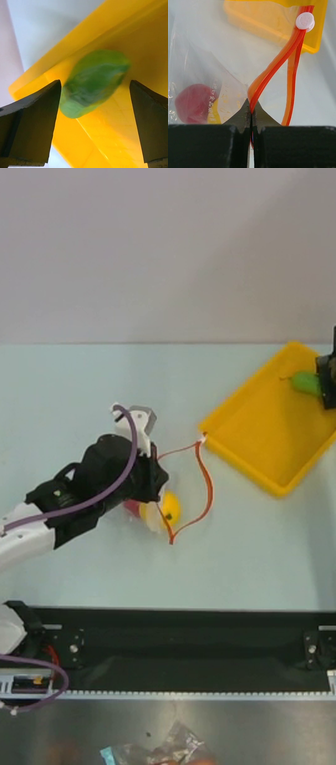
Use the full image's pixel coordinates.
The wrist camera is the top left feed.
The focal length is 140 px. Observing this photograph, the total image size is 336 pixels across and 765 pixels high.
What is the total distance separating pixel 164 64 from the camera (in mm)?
116

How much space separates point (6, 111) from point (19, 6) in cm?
16.2

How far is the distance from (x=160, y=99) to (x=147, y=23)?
6.3cm

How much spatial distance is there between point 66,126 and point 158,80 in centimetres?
17.5

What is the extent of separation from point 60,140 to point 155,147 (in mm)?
188

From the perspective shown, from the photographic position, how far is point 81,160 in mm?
253

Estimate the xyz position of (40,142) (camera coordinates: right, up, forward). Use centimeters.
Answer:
(-3.2, -4.4, 10.5)

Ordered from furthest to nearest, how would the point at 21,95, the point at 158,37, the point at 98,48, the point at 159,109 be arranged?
the point at 21,95, the point at 98,48, the point at 158,37, the point at 159,109

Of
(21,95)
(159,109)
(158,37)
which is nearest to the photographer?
(159,109)

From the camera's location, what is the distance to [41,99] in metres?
0.101

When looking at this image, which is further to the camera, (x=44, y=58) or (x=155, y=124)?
(x=44, y=58)

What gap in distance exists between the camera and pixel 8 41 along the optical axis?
0.757 ft

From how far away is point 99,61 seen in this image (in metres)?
0.120

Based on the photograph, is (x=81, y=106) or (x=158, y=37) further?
(x=81, y=106)

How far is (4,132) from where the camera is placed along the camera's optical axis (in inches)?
2.62

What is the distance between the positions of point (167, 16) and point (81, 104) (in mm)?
109

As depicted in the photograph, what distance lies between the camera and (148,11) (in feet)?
0.318

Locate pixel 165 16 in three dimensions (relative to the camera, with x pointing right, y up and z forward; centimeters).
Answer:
(6.1, 5.1, 9.7)

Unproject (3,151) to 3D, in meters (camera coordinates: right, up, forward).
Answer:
(-0.039, -0.032, 0.068)

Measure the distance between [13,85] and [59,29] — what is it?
112 millimetres

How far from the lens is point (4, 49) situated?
0.811 feet

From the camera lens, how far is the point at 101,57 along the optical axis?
0.122 metres

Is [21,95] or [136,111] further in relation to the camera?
[21,95]
